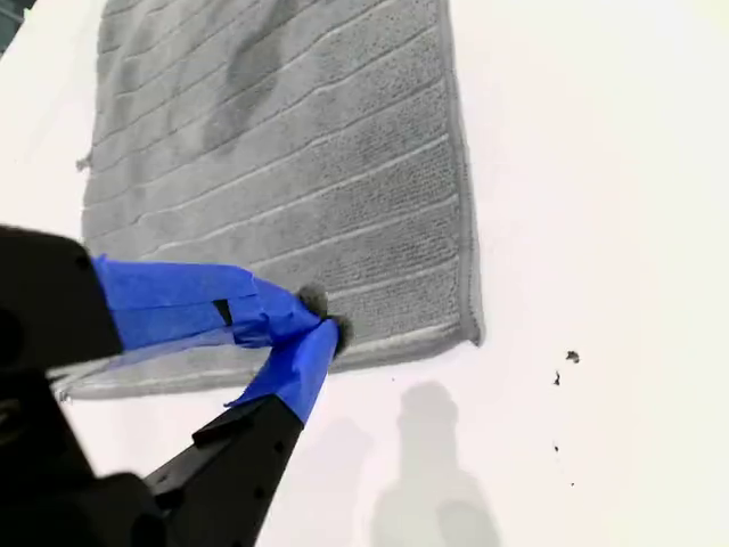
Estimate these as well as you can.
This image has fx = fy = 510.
does the camera sit more than 9.8 centimetres from point <464, 17>
Reply YES or NO.
Answer:
YES
Taking depth into account, what's the distance between point <288, 524> and point <513, 230>? Reply in plain English.
Answer:
Around 14.1 centimetres, point to point.
farther from camera: point <436, 47> than point <165, 78>? Reply YES or NO.
Answer:
NO
From where the camera stands, is point <89, 197> or point <288, 524> closer? Reply in plain English.
Answer:
That would be point <288, 524>.
Measure how far point <463, 34> and point <436, 47> are from each other. Reply in plain English.
Answer:
Best guess: 1.2 centimetres.
